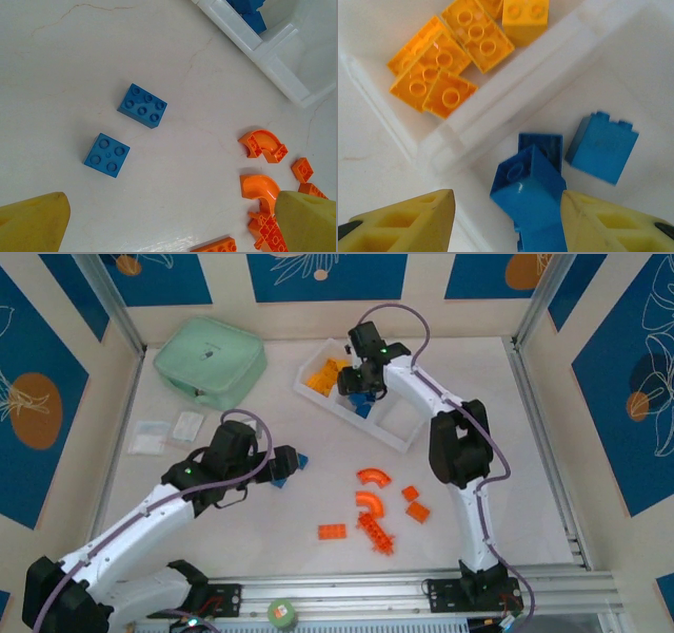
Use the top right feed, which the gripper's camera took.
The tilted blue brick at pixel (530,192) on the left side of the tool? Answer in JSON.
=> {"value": false}
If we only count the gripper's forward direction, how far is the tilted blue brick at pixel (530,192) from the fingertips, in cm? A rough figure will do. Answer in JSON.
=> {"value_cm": 2}
